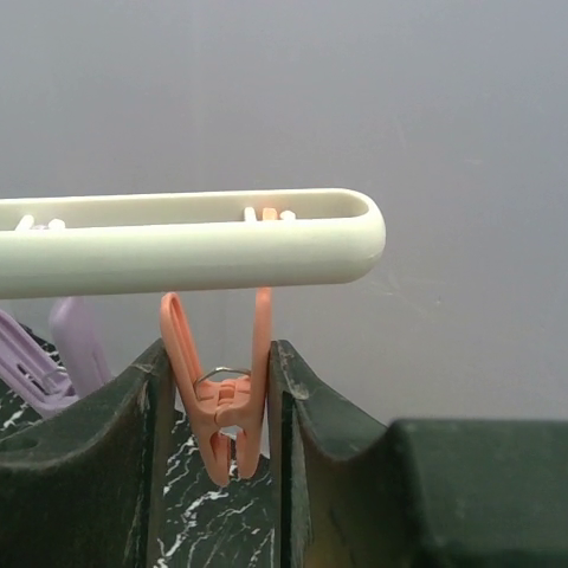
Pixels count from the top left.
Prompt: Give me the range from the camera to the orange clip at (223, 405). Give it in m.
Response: 0.141

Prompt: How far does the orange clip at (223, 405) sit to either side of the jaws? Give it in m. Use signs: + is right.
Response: 0.001

